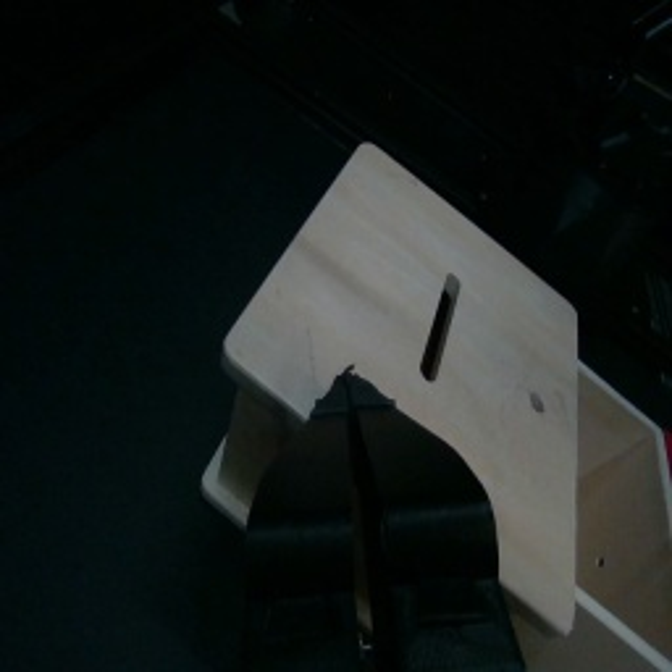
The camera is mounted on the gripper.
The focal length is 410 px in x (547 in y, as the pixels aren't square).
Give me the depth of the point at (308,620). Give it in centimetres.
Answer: 7.1
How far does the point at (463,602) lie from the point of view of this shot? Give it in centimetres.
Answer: 7.3
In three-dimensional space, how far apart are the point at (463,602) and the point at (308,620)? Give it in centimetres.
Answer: 2.8
